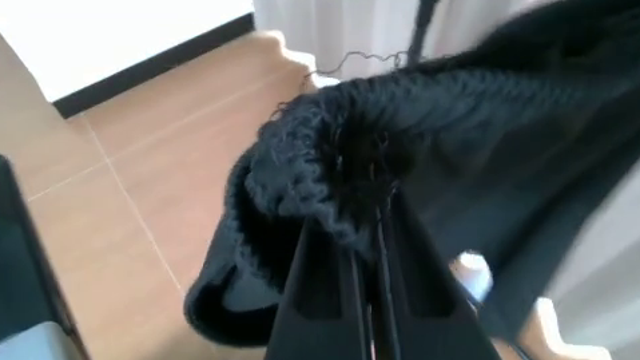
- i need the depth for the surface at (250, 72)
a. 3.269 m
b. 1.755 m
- b
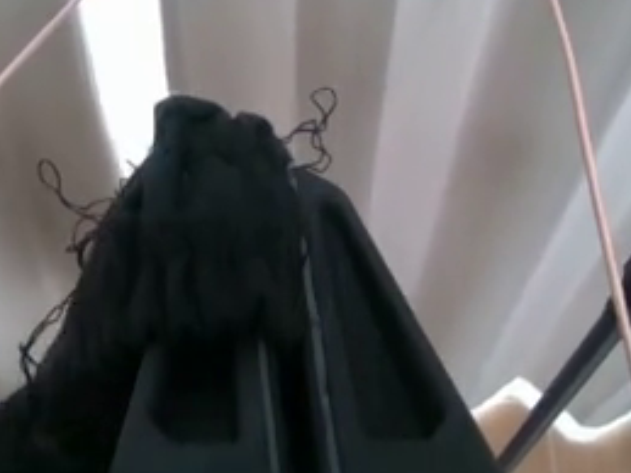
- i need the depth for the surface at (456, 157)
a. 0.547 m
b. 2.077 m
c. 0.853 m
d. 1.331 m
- c
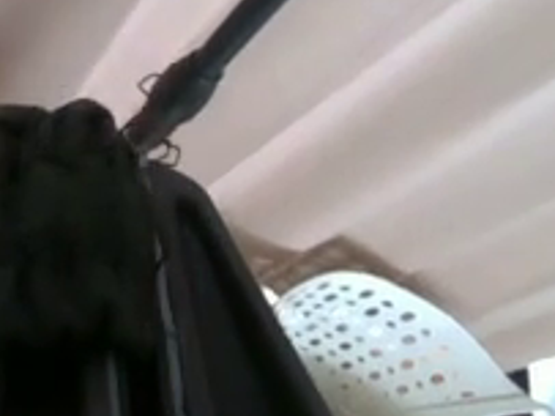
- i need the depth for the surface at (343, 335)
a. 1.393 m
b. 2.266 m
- a
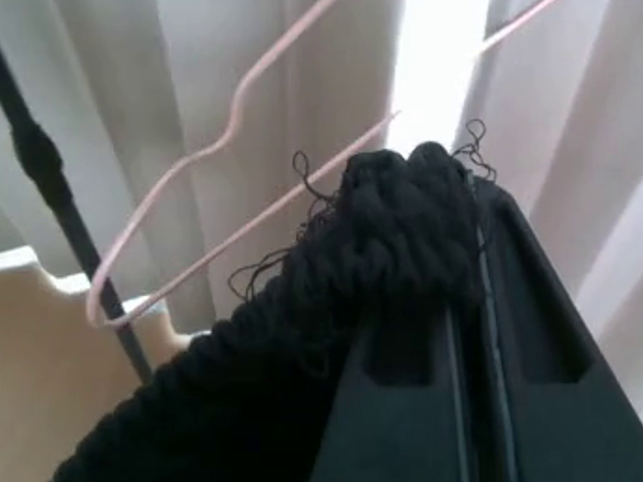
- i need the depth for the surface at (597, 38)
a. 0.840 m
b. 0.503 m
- b
